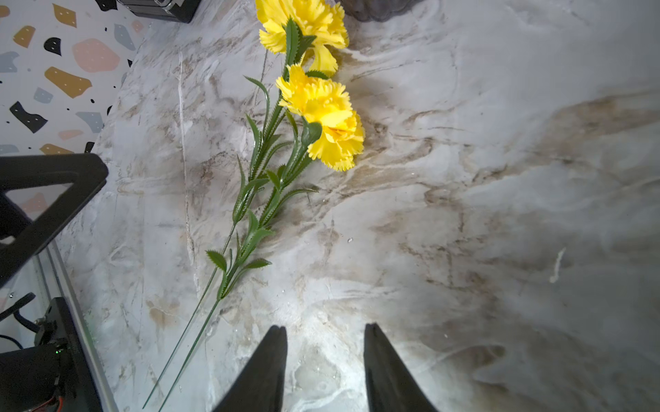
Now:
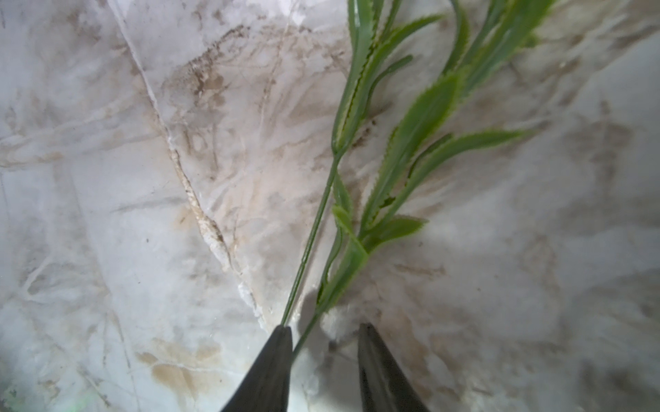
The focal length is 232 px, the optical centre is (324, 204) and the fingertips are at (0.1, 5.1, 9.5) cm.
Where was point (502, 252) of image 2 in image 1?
[288, 279]
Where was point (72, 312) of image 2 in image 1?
[126, 273]
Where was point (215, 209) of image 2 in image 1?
[194, 234]
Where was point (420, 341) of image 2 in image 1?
[252, 316]
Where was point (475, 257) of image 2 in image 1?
[279, 279]
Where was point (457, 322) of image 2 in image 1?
[266, 309]
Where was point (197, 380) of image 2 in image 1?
[166, 320]
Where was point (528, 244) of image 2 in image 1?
[297, 278]
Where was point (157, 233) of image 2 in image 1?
[170, 241]
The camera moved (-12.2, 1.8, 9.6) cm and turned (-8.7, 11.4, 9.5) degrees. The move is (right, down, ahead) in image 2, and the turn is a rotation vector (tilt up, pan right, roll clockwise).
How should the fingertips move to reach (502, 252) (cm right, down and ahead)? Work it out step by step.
Same point in image 1: (288, 279)
Lens distortion: small
Corrected for the turn = (288, 279) rotated by (8.7, -11.4, -9.5) degrees = (252, 253)
Disparity in x = 252 - 502 = -250 px
Pixels from centre = 252 - 324 = -72 px
Depth = (focal length * move right - pixels from centre * move ahead) / disparity = (232 * (-12.2) - (-72) * 9.6) / (-250) = (-2830.4 - (-691.2)) / (-250) = -2139.2 / (-250) = 8.6 cm
Right of the camera: about 6.6 cm
Down from the camera: about 1.6 cm
From the fingertips = (right, down, depth) - fingertips = (6.6, 1.6, 8.6) - (0.1, 5.1, 9.5) = (6.5, -3.5, -0.9) cm
Between the fingers? no
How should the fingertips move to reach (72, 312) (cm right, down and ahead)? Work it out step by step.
Same point in image 1: (126, 273)
Lens distortion: small
Corrected for the turn = (126, 273) rotated by (8.7, -11.4, -9.5) degrees = (58, 287)
Disparity in y = 287 - 312 = -25 px
Pixels from centre = 287 - 204 = 83 px
Depth = (focal length * move down - pixels from centre * move ahead) / disparity = (232 * 1.8 - 83 * 9.6) / (-25) = (417.6 - 796.8) / (-25) = -379.2 / (-25) = 15.2 cm
Right of the camera: about -16.6 cm
Down from the camera: about 6.6 cm
From the fingertips = (right, down, depth) - fingertips = (-16.6, 6.6, 15.2) - (0.1, 5.1, 9.5) = (-16.7, 1.5, 5.7) cm
Between the fingers? no
